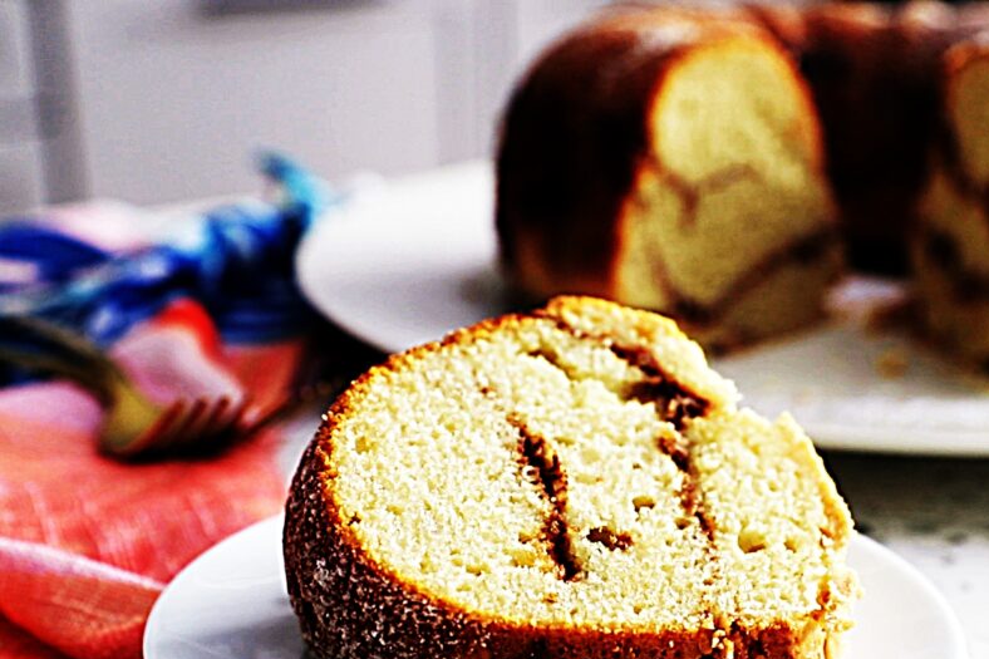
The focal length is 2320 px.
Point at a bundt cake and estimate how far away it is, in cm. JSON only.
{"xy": [562, 532], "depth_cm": 46.3}
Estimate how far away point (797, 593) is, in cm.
45.7
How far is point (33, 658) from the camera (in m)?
0.505
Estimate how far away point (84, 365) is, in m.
0.680
